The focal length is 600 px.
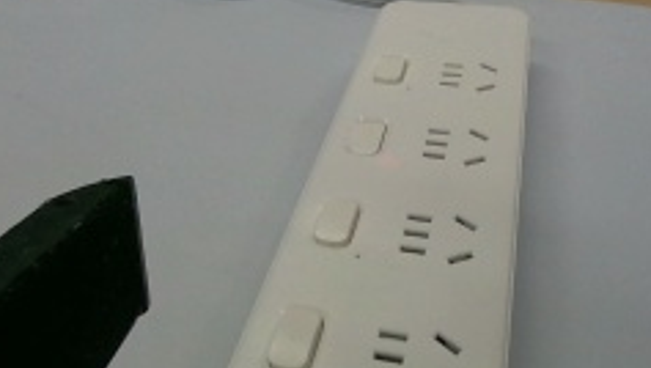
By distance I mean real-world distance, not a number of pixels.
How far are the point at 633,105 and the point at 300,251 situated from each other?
6.72 inches

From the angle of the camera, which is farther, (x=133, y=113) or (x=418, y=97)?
(x=133, y=113)

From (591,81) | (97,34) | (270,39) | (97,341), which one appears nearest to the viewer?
(97,341)

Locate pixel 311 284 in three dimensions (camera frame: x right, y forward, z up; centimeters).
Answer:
(-0.4, 17.3, -2.8)

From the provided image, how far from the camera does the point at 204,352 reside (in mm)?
193

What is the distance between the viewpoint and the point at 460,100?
224 mm

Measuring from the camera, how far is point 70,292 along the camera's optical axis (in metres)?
0.077

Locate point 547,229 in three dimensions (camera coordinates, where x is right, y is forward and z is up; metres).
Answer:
(0.081, 0.212, -0.016)

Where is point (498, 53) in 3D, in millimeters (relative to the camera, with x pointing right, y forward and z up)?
(73, 243, 55)

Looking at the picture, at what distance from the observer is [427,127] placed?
8.48 inches

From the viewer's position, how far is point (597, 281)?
195 mm

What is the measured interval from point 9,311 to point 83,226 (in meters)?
0.016

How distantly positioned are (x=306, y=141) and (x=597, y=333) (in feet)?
0.450

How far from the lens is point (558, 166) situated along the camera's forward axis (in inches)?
9.22

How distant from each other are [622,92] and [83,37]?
28.7 cm

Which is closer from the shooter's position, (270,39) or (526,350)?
(526,350)

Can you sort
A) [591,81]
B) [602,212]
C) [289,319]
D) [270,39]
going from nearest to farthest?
[289,319] < [602,212] < [591,81] < [270,39]

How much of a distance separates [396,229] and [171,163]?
0.118m

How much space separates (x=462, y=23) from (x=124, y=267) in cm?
21.3

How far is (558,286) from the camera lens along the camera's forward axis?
19.5 centimetres

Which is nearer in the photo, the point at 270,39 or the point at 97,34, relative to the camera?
the point at 270,39

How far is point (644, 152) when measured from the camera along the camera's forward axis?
23.4 centimetres

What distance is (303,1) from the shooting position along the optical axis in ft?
1.139
